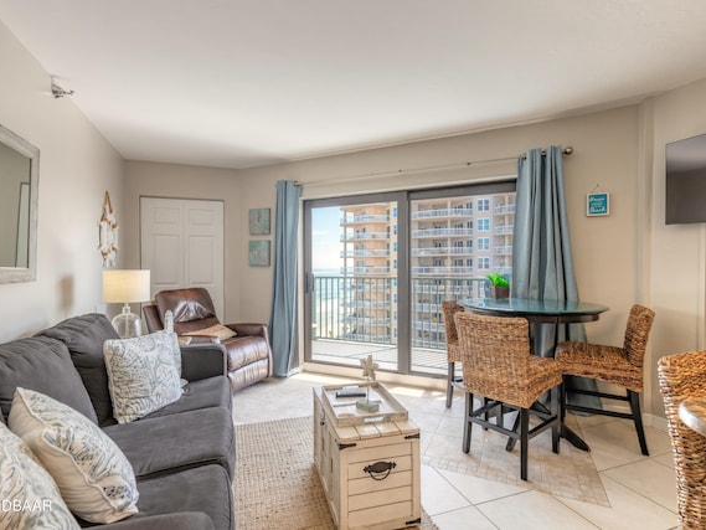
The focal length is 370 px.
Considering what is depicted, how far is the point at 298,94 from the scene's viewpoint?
2.67 metres

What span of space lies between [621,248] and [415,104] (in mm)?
1991

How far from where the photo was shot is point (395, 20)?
6.13 feet

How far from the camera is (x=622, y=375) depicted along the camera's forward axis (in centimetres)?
238

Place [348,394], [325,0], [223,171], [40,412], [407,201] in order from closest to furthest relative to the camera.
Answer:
[40,412], [325,0], [348,394], [407,201], [223,171]

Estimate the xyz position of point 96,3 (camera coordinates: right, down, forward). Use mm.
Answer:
(-1193, -1214, 1709)

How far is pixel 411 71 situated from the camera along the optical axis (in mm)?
2362

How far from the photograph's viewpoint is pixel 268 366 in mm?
3749

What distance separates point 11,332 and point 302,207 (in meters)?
2.91

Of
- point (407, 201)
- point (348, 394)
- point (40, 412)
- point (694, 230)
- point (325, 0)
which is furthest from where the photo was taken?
point (407, 201)

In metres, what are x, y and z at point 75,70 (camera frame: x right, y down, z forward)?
(-1.73, -1.21, 2.29)

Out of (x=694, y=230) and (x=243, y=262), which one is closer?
(x=694, y=230)

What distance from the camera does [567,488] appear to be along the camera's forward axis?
204cm

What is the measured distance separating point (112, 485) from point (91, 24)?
6.93ft

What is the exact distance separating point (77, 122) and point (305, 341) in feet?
9.80

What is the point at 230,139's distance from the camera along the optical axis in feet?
11.8

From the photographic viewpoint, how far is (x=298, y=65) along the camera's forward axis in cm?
227

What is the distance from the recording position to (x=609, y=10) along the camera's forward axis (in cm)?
181

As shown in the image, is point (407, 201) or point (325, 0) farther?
point (407, 201)

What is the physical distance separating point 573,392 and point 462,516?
1.48 m

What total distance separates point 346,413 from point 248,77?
2.14 m

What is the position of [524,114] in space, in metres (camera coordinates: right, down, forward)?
(1.40, -1.23, 3.07)

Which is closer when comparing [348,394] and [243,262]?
[348,394]
